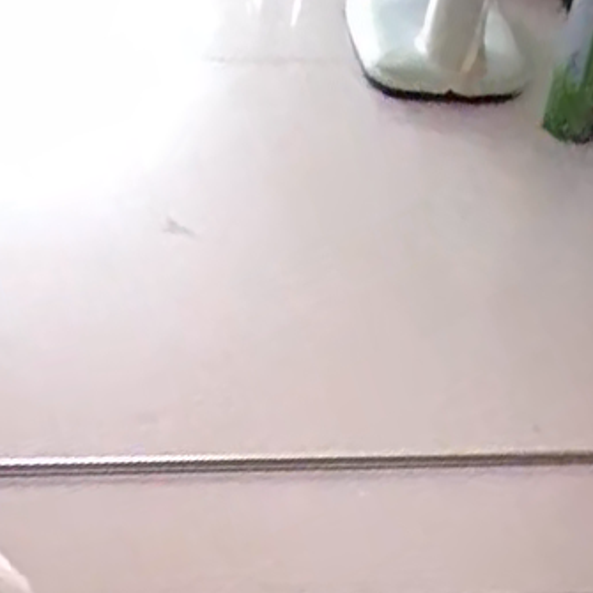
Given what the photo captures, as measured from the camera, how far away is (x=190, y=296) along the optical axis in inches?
62.04

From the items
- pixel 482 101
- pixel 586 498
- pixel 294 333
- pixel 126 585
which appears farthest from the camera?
pixel 294 333

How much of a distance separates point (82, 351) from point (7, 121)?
51.4cm

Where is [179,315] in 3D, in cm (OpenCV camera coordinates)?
(-16.3, 2.7, 161.0)

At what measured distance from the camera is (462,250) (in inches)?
58.40

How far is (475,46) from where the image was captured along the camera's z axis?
1314 mm

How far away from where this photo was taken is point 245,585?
0.855m

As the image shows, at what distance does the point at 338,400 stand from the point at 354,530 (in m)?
0.703

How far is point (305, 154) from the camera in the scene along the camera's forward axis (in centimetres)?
144.5

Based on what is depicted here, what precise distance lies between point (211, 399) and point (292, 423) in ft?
0.479

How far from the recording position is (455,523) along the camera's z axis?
90.9cm

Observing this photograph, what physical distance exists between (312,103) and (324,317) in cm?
30.1

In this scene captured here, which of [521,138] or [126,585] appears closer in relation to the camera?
[126,585]

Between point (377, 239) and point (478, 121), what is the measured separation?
0.204m

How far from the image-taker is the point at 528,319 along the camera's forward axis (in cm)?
151.2

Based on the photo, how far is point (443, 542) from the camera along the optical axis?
2.930 ft

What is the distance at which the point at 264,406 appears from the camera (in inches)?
65.89

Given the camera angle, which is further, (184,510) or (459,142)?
(459,142)

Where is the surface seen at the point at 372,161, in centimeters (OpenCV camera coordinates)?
(9.5, -16.8, 144.1)

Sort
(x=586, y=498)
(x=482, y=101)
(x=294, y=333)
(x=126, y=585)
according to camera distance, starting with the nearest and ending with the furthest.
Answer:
(x=126, y=585), (x=586, y=498), (x=482, y=101), (x=294, y=333)

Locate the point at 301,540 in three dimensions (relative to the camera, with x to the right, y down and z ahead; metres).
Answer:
(0.004, 0.187, 0.882)

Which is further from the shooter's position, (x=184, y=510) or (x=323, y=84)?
(x=323, y=84)

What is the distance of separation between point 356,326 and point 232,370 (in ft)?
0.693
